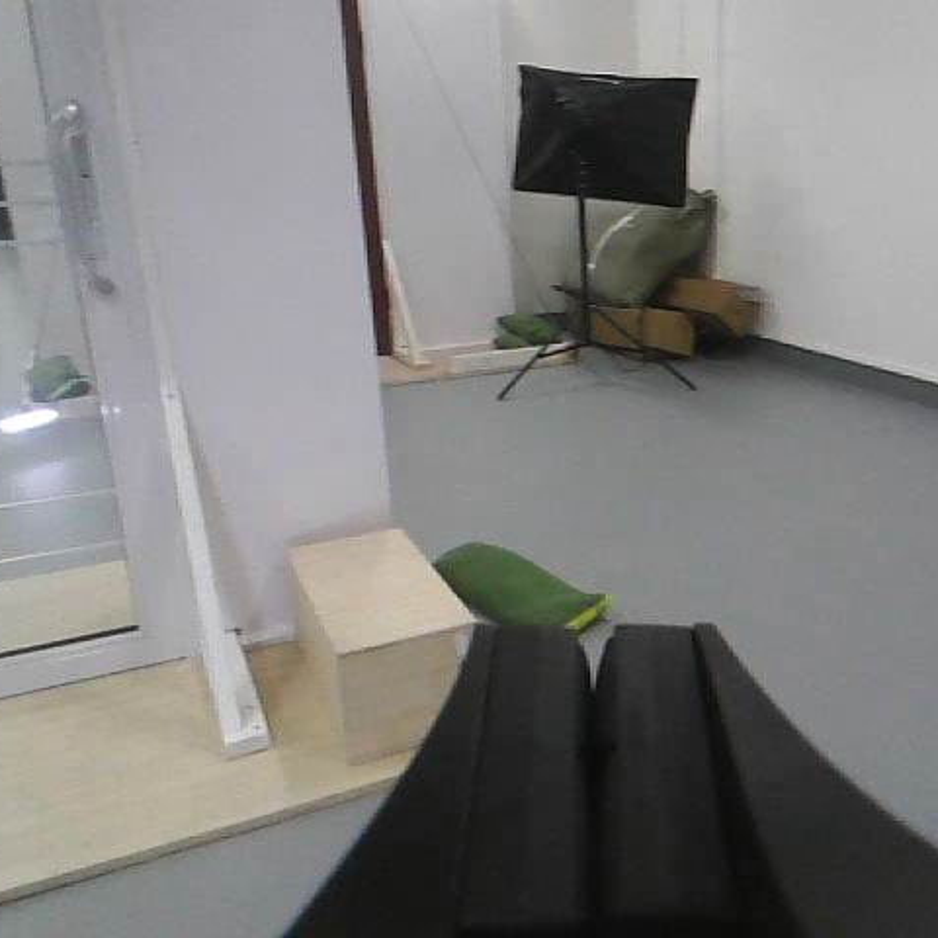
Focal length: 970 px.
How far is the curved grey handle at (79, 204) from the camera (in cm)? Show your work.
Actual span ≈ 30.9 cm
Edges: (61, 106), (95, 290)
Apparent span = √((95 - 61)² + (290 - 106)²) = 187 px
Distance from the camera = focal length × actual span / apparent span = 970 × 30.9 / 187 = 160.3 cm
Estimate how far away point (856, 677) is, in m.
1.882
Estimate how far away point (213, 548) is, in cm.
189.3
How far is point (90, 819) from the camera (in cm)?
149.3
